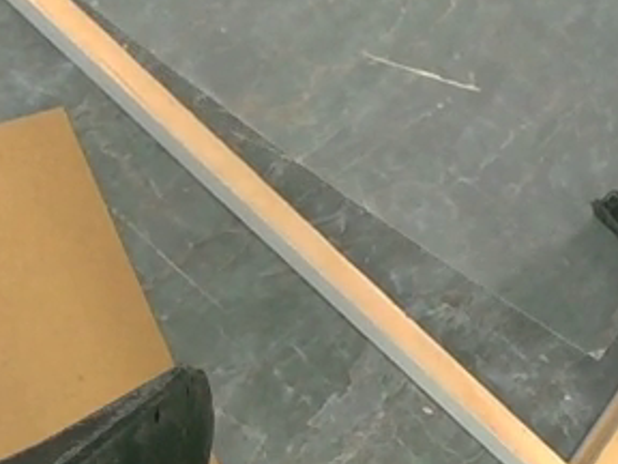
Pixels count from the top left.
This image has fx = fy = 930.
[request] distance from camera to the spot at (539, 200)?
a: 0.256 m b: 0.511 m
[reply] b
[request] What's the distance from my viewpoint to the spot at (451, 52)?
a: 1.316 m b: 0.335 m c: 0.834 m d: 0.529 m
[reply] d
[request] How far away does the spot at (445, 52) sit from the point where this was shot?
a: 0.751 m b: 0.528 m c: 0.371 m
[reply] b
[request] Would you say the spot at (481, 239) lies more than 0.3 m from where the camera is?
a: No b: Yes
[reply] b
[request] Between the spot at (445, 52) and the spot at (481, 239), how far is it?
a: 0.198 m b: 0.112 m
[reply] b
